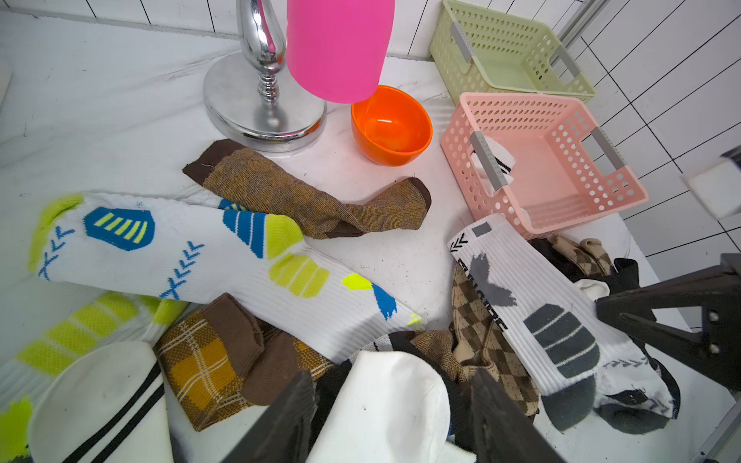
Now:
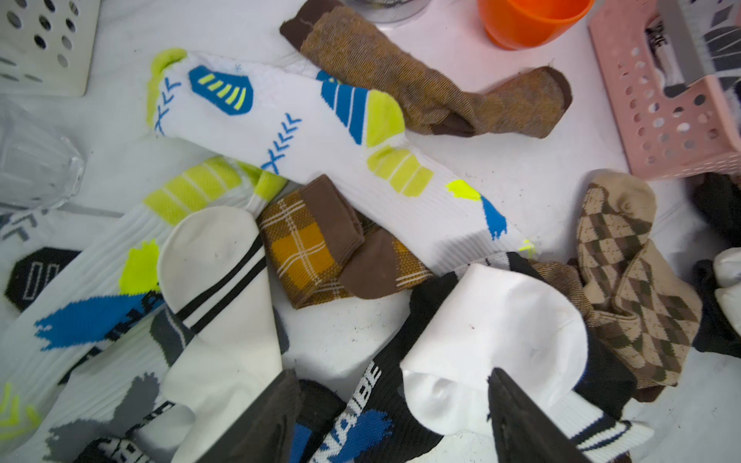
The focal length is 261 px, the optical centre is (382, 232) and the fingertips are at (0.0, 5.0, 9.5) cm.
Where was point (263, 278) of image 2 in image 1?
[160, 407]
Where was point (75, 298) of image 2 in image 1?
out of view
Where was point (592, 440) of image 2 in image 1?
out of view
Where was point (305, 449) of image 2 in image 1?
out of view
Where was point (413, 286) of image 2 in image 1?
[316, 379]
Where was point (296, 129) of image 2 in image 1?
[198, 255]
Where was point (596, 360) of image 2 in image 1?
[457, 412]
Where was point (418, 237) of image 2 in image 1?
[317, 333]
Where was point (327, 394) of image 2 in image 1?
out of view
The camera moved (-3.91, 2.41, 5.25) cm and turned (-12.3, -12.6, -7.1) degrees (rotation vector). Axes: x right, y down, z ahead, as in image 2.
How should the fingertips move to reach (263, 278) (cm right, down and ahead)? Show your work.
Match in image 1: (160, 407)
Lens distortion: small, but non-square pixels can throw off triangulation
Depth ≈ 18.5 cm
Right of the camera ≈ -8.5 cm
Down from the camera ≈ 3.1 cm
From the fingertips = (right, down, depth) - fingertips = (-8.5, 3.1, 18.5) - (0.0, 5.0, 9.5) = (-8.5, -1.9, 9.0) cm
Would the fingertips close on that exact spot? no
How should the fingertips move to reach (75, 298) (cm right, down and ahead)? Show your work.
Match in image 1: out of view, so can't triangulate
Depth ≈ 14.5 cm
Right of the camera ≈ -17.2 cm
Down from the camera ≈ 3.4 cm
From the fingertips = (right, down, depth) - fingertips = (-17.2, 3.4, 14.5) - (0.0, 5.0, 9.5) = (-17.2, -1.6, 5.0) cm
Would the fingertips close on that exact spot? no
